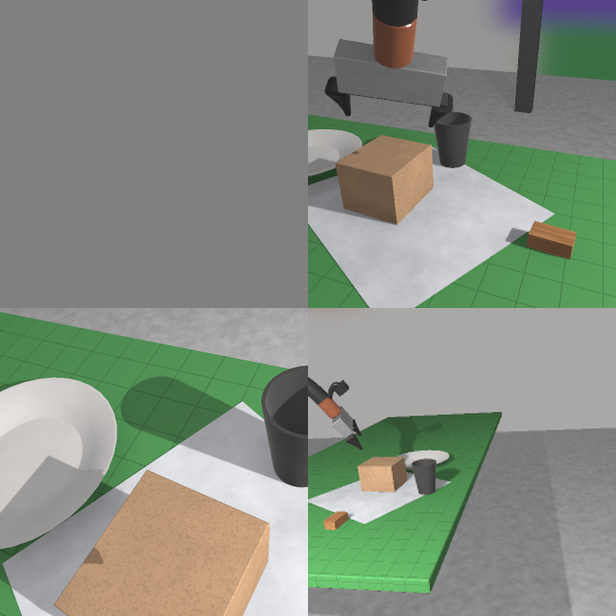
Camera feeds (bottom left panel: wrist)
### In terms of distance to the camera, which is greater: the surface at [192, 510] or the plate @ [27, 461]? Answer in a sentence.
Measured from the camera, the farther of the surface at [192, 510] and the plate @ [27, 461] is the plate @ [27, 461].

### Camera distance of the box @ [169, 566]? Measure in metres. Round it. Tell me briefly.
The box @ [169, 566] is at a depth of 0.23 m.

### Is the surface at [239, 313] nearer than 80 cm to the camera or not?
No

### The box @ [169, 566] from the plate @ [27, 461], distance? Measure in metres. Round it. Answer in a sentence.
distance from the box @ [169, 566] to the plate @ [27, 461] is roughly 0.24 m

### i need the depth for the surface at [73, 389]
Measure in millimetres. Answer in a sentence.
Seen from the camera, the surface at [73, 389] lies at a depth of 433 mm.

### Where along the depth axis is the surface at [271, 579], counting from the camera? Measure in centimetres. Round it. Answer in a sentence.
The surface at [271, 579] appears at a camera distance of 28 cm.

